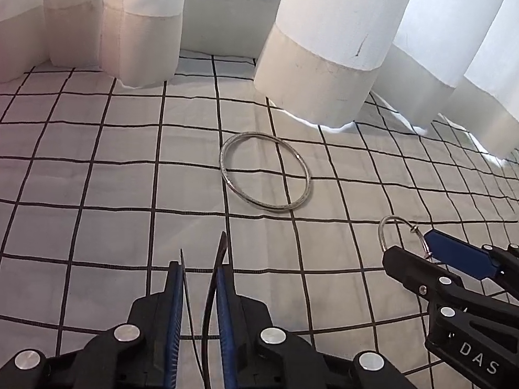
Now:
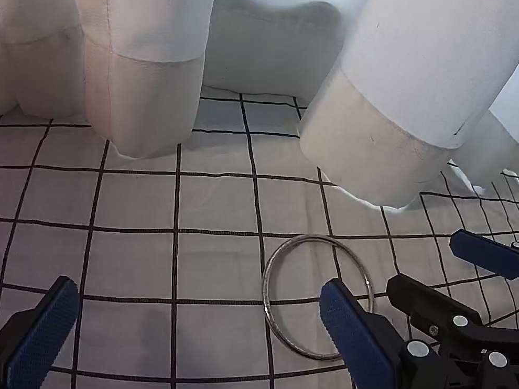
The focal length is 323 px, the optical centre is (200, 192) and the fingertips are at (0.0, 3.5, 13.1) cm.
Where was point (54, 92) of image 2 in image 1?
[79, 45]
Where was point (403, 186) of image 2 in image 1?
[328, 102]
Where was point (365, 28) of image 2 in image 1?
out of view
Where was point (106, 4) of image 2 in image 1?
out of view
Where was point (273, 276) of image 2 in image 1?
[229, 154]
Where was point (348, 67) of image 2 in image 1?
[278, 20]
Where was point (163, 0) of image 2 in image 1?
out of view
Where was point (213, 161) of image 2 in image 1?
[189, 90]
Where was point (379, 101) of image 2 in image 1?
[296, 37]
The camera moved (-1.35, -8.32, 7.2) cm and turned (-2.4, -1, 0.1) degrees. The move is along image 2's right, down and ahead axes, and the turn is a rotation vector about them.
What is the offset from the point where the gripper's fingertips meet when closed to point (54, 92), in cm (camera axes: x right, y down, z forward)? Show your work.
In image 1: (79, 45)
Lens distortion: too large to triangulate
Depth: about 19.3 cm
Right of the camera: about -9.8 cm
Down from the camera: about -6.7 cm
Offset = (right, down, depth) - fingertips = (-9.8, -6.7, 19.3) - (0.0, 3.5, 13.1) = (-9.8, -10.2, 6.2) cm
Would closing now pinch that exact spot? no
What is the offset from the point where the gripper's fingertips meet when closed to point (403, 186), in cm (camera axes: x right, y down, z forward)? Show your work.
In image 1: (328, 102)
Lens distortion: too large to triangulate
Depth: about 17.5 cm
Right of the camera: about 12.8 cm
Down from the camera: about -0.4 cm
Offset = (right, down, depth) - fingertips = (12.8, -0.4, 17.5) - (0.0, 3.5, 13.1) = (12.8, -3.9, 4.4) cm
Would closing now pinch that exact spot? no
